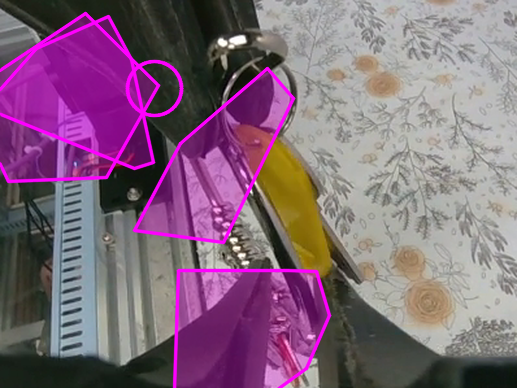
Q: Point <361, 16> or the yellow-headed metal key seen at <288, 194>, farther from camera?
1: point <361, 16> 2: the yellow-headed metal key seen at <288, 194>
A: 1
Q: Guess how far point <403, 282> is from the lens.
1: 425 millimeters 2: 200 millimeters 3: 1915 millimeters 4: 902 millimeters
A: 1
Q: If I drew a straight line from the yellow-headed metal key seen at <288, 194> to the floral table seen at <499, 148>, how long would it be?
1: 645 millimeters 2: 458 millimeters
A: 2
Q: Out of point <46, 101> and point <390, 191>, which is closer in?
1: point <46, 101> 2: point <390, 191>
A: 2
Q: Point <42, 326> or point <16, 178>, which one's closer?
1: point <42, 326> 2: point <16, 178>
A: 1
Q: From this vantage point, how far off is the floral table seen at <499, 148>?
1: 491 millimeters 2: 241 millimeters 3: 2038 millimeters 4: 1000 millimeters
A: 1
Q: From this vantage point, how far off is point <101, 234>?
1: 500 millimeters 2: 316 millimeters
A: 1
